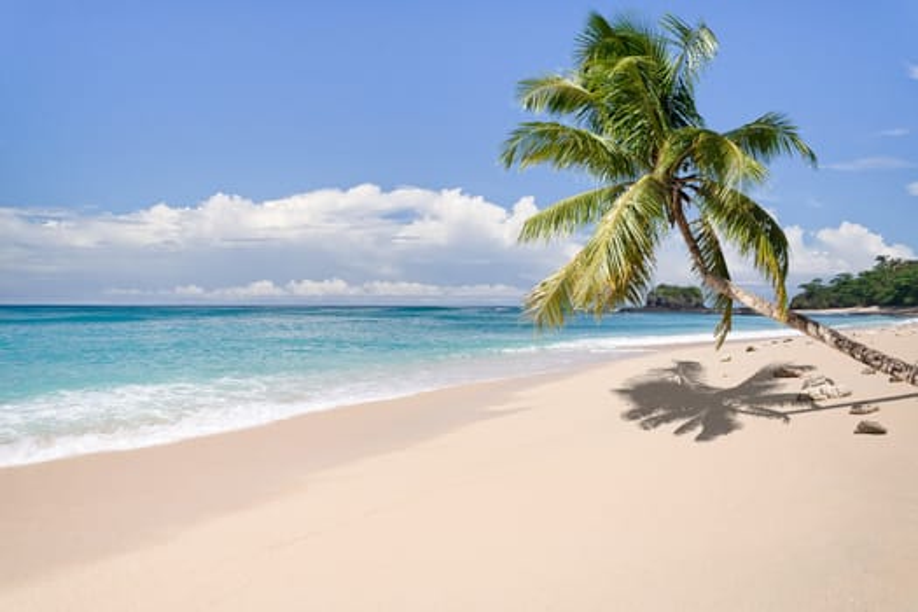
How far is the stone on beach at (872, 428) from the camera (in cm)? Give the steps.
Edges: (854, 429), (887, 431)
Actual size ≈ 38.9 cm
Size in the image = √((887 - 854)² + (431 - 429)²) = 33 px
Focal length ≈ 520 px
Distance = focal length × actual size / size in the image = 520 × 38.9 / 33 = 613.0 cm
